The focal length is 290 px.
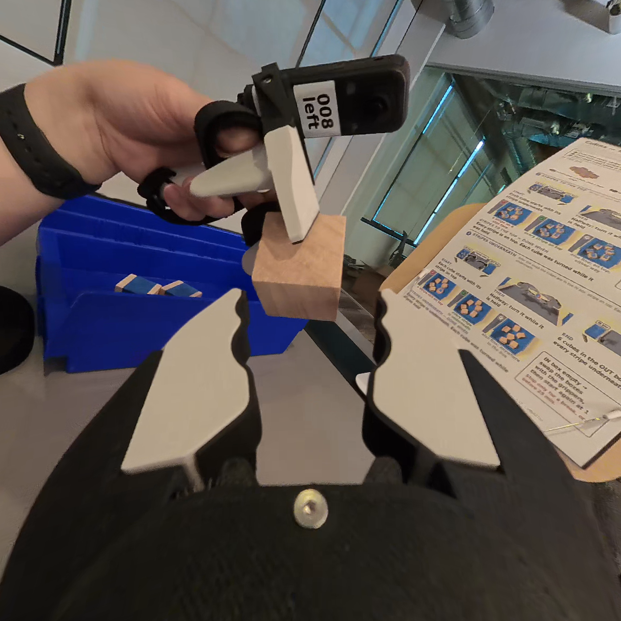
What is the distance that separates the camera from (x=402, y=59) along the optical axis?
188 millimetres

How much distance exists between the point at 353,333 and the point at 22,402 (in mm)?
543

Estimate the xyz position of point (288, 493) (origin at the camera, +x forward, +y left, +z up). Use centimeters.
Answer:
(5.3, 0.4, -3.3)

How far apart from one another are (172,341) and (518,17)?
3756mm

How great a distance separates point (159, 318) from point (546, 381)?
1.388ft

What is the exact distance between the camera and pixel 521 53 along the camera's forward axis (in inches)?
91.71

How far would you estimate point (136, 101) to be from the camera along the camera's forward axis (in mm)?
166

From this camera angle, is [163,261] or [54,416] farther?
[163,261]

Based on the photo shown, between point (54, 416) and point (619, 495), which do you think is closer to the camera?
point (54, 416)

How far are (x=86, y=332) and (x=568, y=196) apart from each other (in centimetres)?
59.9

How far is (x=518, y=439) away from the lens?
65 millimetres

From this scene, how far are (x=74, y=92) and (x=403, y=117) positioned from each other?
21.1cm

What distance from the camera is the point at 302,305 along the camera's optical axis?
13.4cm

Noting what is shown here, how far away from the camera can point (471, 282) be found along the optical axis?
1.340 feet

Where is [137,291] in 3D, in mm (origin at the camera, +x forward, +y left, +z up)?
(353, 209, 24)

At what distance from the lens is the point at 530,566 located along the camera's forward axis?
1.75 inches

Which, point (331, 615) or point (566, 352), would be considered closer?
point (331, 615)

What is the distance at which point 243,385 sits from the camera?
0.261 feet

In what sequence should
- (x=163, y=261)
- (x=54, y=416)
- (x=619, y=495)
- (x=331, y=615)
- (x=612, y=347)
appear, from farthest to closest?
(x=619, y=495), (x=163, y=261), (x=612, y=347), (x=54, y=416), (x=331, y=615)

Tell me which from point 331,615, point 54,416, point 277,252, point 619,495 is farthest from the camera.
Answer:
point 619,495

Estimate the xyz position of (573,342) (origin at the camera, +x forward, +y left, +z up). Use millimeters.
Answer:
(331, -300, -36)

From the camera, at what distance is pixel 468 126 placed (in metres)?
4.393

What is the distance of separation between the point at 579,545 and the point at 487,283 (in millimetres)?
407
